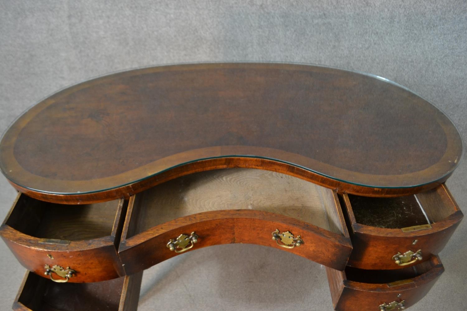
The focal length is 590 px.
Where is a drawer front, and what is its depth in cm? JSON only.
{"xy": [236, 232], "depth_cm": 143.4}
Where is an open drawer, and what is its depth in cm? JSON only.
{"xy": [234, 216], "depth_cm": 139.1}
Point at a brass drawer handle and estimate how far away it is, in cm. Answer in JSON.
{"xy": [182, 242], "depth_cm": 140.8}
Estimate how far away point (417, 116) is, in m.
1.555
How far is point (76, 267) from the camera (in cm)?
137.5
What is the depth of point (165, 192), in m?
1.615
